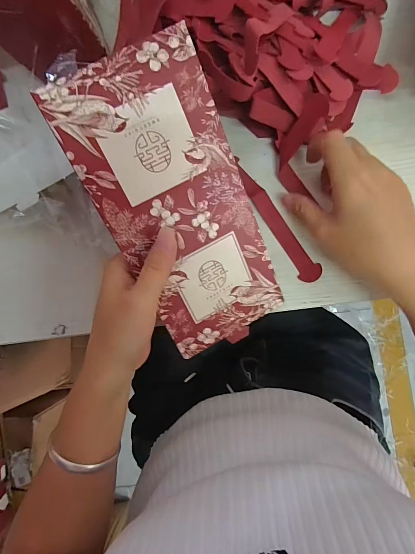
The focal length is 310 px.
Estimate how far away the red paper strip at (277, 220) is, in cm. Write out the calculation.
Opposite edges: (234, 157), (321, 274)
Actual size ~ 13.1 cm
Size in pixels = sqrt((321 - 234)**2 + (274 - 157)**2) = 146 px
Distance = focal length * actual size / size in pixels = 310 * 13.1 / 146 = 27.8 cm
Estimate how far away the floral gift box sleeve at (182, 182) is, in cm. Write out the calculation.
Opposite edges: (106, 57), (241, 339)
Actual size ~ 22.6 cm
Size in pixels = sqrt((241 - 106)**2 + (339 - 57)**2) = 313 px
Distance = focal length * actual size / size in pixels = 310 * 22.6 / 313 = 22.4 cm
